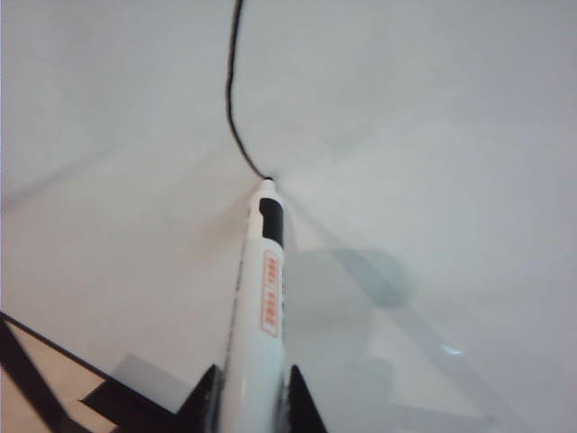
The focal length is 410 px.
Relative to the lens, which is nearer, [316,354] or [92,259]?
[316,354]

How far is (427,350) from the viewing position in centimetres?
20.3

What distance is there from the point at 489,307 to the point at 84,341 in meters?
0.423

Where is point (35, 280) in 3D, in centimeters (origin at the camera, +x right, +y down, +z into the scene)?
(-26.2, 6.6, 41.8)

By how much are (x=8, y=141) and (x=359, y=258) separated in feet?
0.873

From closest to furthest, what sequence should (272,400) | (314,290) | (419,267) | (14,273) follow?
(272,400)
(419,267)
(314,290)
(14,273)

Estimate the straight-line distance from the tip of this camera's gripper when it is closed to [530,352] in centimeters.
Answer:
13.6

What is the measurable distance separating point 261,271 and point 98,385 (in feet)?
1.542

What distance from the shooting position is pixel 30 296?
449 mm

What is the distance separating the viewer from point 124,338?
396 millimetres

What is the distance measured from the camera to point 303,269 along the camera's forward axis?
214mm

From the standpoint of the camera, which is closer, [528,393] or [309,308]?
[528,393]

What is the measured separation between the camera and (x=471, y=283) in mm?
172

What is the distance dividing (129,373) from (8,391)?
0.857ft

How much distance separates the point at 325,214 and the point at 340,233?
0.011 metres

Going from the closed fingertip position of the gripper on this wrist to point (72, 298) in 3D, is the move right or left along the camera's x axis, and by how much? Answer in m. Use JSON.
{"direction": "left", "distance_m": 0.206}

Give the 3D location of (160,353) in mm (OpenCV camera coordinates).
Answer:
(-122, 126, 377)

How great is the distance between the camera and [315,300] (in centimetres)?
22.4

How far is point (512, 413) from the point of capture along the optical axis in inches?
7.82

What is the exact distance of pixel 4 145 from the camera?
0.300m

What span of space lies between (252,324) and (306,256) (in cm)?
10.1

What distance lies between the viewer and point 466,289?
0.570ft

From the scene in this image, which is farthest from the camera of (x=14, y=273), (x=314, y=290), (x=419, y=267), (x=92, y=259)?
(x=14, y=273)

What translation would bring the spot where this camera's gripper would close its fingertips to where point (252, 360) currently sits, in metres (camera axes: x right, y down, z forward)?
(-0.001, -0.003, 0.002)

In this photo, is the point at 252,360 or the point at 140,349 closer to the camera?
the point at 252,360

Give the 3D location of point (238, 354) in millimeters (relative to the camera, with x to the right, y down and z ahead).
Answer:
(-13, 34, 99)

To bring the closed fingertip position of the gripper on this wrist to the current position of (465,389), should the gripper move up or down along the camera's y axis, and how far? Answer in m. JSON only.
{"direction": "down", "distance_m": 0.049}
